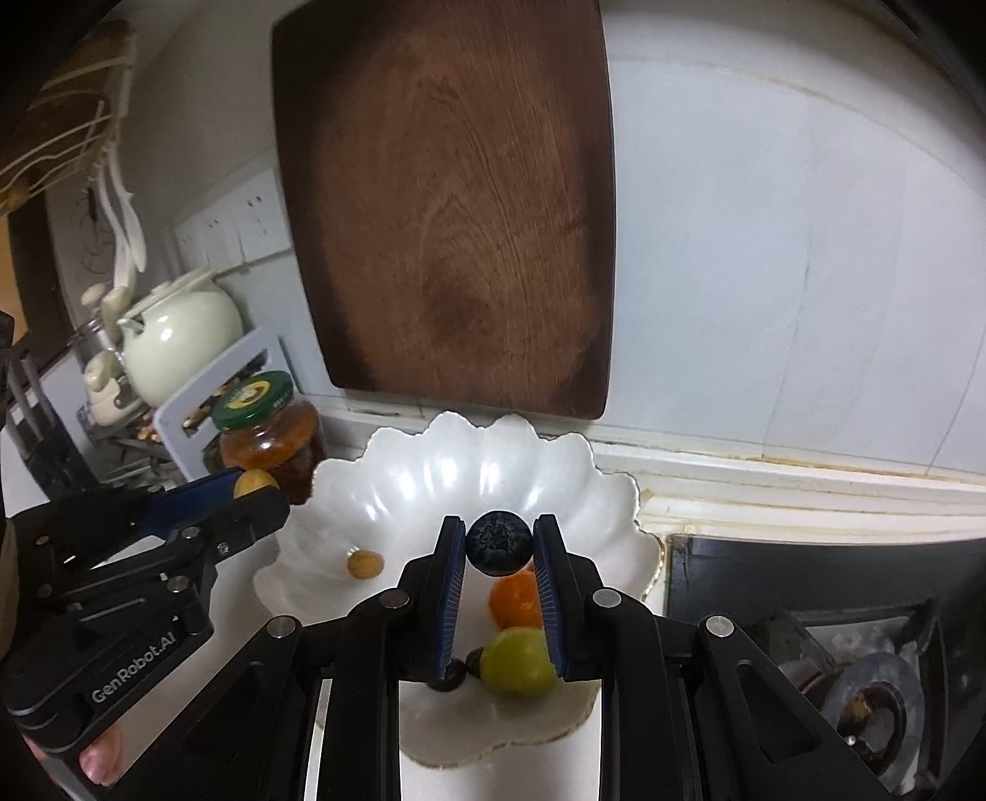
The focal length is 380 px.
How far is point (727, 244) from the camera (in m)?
0.202
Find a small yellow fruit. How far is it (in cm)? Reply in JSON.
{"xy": [365, 564], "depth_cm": 27.3}
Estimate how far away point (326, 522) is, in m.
0.293
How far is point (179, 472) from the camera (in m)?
0.303
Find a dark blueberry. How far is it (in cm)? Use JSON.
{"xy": [498, 541], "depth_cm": 11.4}
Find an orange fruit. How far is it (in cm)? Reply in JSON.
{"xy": [515, 598], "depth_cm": 22.8}
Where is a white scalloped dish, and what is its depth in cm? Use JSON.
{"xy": [432, 475], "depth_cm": 34.1}
